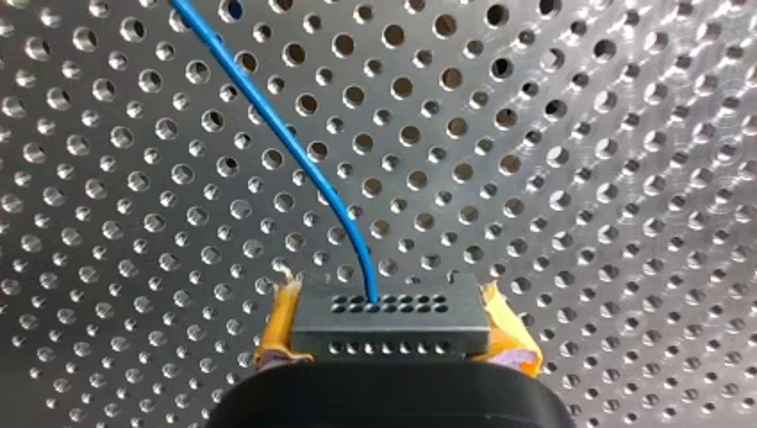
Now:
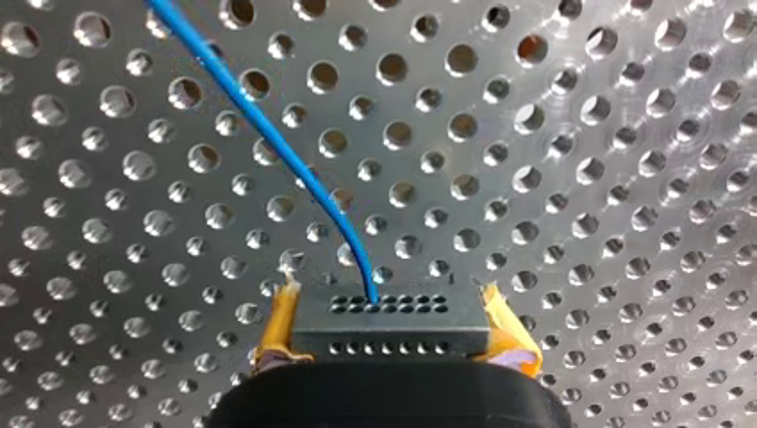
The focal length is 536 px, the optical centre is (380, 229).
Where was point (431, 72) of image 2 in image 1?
[438, 136]
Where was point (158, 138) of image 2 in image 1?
[253, 189]
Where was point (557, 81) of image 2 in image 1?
[530, 137]
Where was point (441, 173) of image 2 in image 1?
[451, 206]
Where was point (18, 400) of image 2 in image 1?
[145, 386]
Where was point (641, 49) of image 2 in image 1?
[587, 112]
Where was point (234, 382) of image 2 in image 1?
hidden
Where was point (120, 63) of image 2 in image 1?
[231, 141]
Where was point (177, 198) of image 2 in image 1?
[265, 230]
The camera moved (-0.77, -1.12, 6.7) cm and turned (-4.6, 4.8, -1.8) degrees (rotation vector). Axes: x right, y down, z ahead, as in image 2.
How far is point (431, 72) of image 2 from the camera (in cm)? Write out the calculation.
Same point in image 1: (438, 136)
Lens distortion: small
With the camera's turn undone = (438, 136) rotated by (4.6, -4.8, 1.8) degrees = (397, 93)
Disparity in x = 397 - 431 = -34 px
Pixels from centre = 397 - 380 = 17 px
Depth = (focal length * move right - pixels from centre * move ahead) / disparity = (536 * (-0.77) - 17 * 6.7) / (-34) = (-412.72 - 113.9) / (-34) = -526.62 / (-34) = 15.5 cm
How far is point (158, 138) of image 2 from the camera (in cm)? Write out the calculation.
Same point in image 1: (253, 189)
Lens distortion: small
With the camera's turn undone = (253, 189) rotated by (4.6, -4.8, 1.8) degrees = (205, 139)
Disparity in x = 205 - 158 = 47 px
Pixels from centre = 205 - 380 = -175 px
Depth = (focal length * move right - pixels from centre * move ahead) / disparity = (536 * (-0.77) - (-175) * 6.7) / 47 = (-412.72 - (-1172.5)) / 47 = 759.78 / 47 = 16.2 cm
